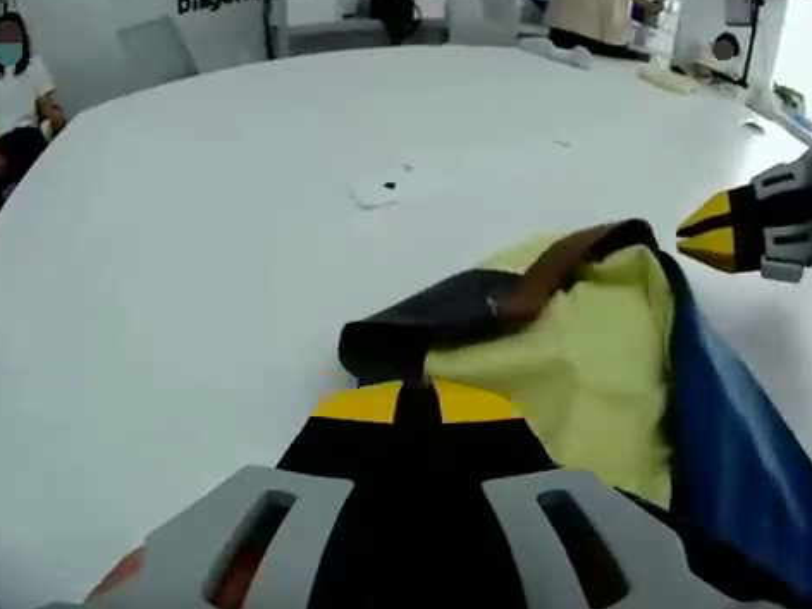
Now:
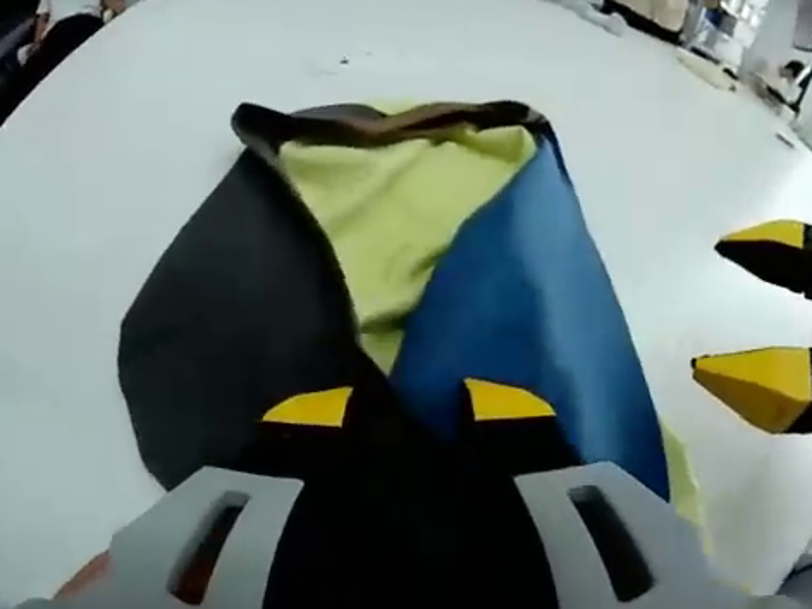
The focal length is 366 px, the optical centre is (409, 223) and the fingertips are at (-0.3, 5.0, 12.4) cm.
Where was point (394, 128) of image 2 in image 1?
[543, 297]
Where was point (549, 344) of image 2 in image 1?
[764, 463]
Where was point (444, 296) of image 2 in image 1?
[705, 467]
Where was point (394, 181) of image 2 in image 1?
[566, 362]
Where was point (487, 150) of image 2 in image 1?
[616, 280]
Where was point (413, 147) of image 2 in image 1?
[555, 304]
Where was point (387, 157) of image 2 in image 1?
[544, 332]
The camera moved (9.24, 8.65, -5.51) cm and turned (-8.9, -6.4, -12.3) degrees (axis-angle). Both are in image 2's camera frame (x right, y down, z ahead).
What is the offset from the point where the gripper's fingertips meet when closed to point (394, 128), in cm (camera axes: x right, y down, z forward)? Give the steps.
In image 1: (543, 297)
Lens distortion: small
Without the rotation = (543, 297) rotated by (8.9, 6.4, 12.3) degrees = (574, 273)
Shift in x = 574 - 394 = 180 px
Pixels from centre = 574 - 409 = 165 px
Depth = (focal length * move right - pixels from centre * move ahead) / shift = (366 * 9.24 - 165 * (-5.51)) / 180 = (3381.84 - (-909.15)) / 180 = 4290.99 / 180 = 23.8 cm
Right of the camera ≈ -1.0 cm
Down from the camera ≈ -6.4 cm
From the fingertips = (right, down, depth) - fingertips = (-1.0, -6.4, 23.8) - (-0.3, 5.0, 12.4) = (-0.7, -11.4, 11.4) cm
Between the fingers? no
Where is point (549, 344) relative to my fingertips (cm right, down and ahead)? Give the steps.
In image 1: (764, 463)
Lens distortion: too large to triangulate
Depth ≈ 13.4 cm
Right of the camera ≈ 5.6 cm
Down from the camera ≈ 4.9 cm
From the fingertips = (right, down, depth) - fingertips = (5.6, 4.9, 13.4) - (-0.3, 5.0, 12.4) = (5.9, -0.1, 1.0) cm
Between the fingers? no
